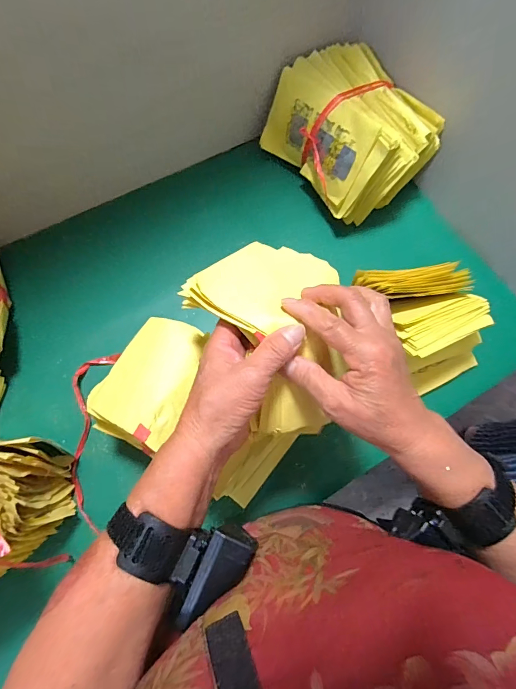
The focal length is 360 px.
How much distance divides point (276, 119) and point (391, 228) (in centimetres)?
27.5

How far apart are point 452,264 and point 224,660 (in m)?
0.503

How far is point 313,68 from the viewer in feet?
1.890

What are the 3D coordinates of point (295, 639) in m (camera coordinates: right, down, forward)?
(0.020, 0.158, 0.194)

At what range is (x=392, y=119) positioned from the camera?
550mm

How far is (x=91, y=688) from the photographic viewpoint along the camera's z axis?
0.214 m

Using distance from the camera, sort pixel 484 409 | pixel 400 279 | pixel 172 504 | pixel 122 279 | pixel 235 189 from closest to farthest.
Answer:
pixel 172 504 → pixel 400 279 → pixel 122 279 → pixel 235 189 → pixel 484 409

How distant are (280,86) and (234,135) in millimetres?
122

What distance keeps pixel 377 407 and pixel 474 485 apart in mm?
94

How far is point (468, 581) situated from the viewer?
20.0 centimetres

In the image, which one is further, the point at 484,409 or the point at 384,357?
the point at 484,409

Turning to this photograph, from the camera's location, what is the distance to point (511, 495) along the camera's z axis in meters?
0.278

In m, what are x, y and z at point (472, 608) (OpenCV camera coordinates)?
(0.109, 0.134, 0.185)

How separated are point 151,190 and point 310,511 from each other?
22.55 inches

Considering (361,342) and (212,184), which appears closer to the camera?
(361,342)

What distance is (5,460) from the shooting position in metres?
0.374

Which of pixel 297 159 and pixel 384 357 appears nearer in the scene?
pixel 384 357

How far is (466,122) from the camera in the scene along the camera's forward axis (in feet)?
2.308

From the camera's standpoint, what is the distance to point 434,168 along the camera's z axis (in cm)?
77.9

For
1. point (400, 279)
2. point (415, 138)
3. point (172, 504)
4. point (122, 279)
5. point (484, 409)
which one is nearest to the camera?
point (172, 504)

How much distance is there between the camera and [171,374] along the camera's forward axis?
38.1 centimetres

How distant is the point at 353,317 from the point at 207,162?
1.744 feet

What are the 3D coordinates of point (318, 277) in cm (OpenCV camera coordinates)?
(6.4, -7.2, 38.8)
